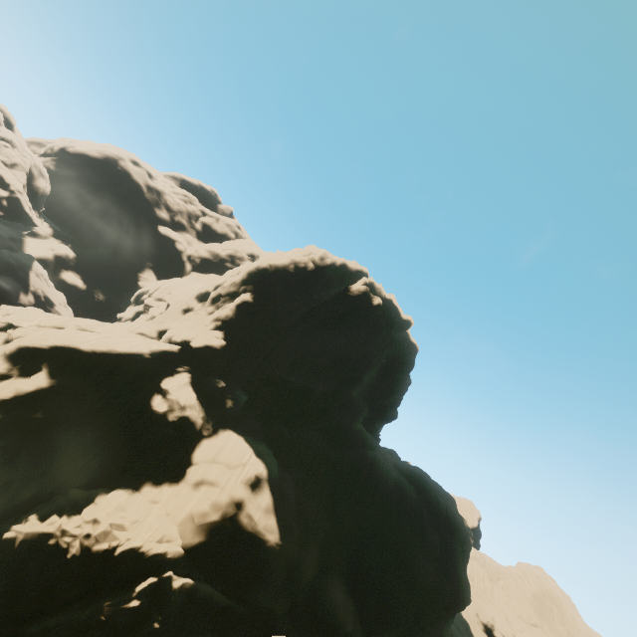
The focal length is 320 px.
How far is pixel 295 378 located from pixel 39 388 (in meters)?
24.8

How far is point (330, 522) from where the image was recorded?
33438mm

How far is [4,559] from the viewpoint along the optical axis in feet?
59.6

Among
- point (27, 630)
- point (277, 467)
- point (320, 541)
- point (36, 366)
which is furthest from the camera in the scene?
point (320, 541)

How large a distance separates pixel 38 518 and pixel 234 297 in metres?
23.5

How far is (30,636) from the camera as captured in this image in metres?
17.8

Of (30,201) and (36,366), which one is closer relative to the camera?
(36,366)

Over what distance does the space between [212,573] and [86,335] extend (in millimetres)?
21080

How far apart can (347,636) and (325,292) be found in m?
32.6

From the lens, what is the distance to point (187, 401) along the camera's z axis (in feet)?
88.8

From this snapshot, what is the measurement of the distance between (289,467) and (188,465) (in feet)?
34.6

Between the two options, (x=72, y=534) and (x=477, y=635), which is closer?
(x=72, y=534)

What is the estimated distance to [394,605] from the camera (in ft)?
99.2

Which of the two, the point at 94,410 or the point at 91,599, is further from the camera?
the point at 94,410

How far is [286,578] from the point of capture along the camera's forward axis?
85.5 ft

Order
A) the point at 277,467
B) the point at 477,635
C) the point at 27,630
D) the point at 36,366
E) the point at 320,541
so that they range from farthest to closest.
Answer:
the point at 477,635
the point at 320,541
the point at 277,467
the point at 36,366
the point at 27,630

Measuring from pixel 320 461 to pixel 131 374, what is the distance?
71.7 feet

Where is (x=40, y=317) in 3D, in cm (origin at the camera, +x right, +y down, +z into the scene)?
(-2657, -14, 3042)

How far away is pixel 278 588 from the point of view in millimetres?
25688

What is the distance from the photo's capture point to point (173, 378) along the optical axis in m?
28.3

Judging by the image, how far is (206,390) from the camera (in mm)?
29938

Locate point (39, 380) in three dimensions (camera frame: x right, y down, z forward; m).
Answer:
(-19.39, 4.32, 22.12)

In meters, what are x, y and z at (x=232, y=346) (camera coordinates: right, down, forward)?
(-9.17, 3.02, 33.91)
